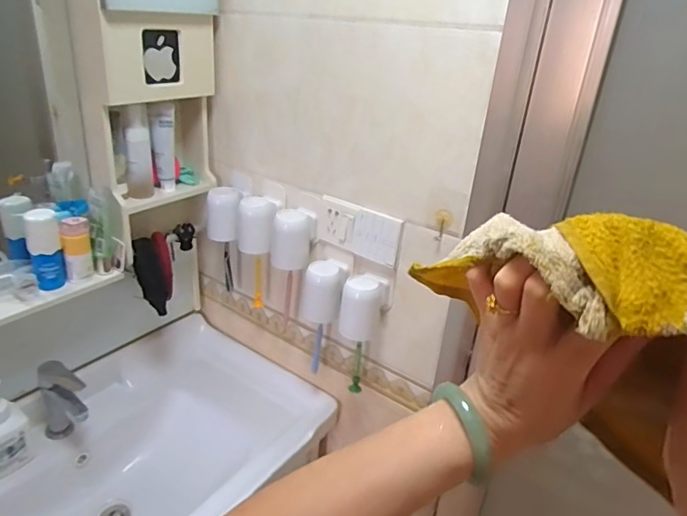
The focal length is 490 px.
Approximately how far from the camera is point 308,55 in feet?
2.793

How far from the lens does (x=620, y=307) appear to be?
24.4 cm

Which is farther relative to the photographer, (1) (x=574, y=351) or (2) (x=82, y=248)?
(2) (x=82, y=248)

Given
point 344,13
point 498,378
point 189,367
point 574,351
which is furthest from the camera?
point 189,367

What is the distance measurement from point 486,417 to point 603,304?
0.119m

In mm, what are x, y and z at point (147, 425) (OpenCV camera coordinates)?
(-423, 356, 1047)

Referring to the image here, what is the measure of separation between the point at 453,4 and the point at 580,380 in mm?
562

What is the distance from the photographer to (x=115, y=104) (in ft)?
2.650

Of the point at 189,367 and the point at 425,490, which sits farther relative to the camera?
the point at 189,367

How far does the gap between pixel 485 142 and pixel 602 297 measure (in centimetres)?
50.0

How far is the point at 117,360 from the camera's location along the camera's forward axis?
1071 mm

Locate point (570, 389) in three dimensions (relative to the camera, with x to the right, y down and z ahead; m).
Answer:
(0.125, 0.073, 0.284)

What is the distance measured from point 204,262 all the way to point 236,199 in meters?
0.255

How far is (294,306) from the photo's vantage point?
106.3 centimetres

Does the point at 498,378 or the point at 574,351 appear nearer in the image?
the point at 574,351

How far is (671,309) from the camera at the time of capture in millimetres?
242

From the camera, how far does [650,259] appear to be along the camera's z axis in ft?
0.821

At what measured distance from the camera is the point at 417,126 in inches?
29.99

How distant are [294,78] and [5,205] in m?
0.559

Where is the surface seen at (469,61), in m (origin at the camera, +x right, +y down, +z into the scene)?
(0.171, -0.270, 0.676)

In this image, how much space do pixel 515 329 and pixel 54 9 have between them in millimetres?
910

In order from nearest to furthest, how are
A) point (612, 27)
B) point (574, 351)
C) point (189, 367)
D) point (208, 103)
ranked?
point (574, 351)
point (612, 27)
point (208, 103)
point (189, 367)

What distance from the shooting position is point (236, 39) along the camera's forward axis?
923 mm
